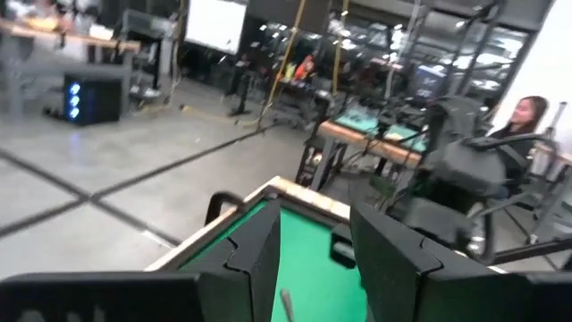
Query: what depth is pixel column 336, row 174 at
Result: About 299.7 cm
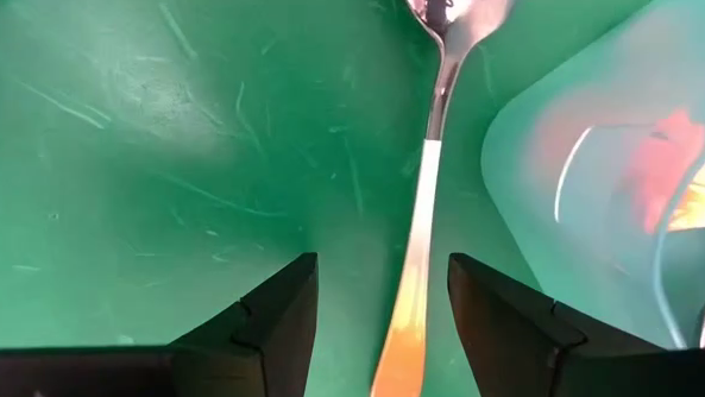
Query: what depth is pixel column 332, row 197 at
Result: About 10.9 cm
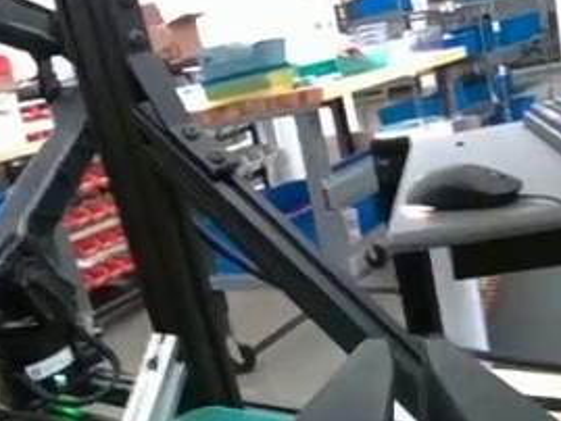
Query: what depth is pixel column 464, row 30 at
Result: About 487.8 cm
